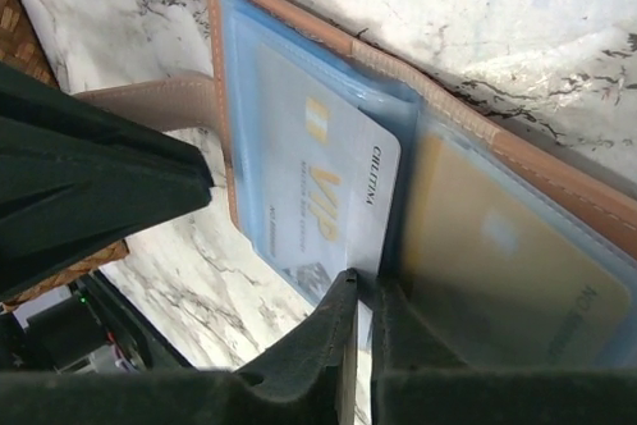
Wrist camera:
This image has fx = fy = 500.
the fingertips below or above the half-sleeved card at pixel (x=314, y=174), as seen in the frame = below
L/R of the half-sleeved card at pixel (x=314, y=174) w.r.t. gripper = left
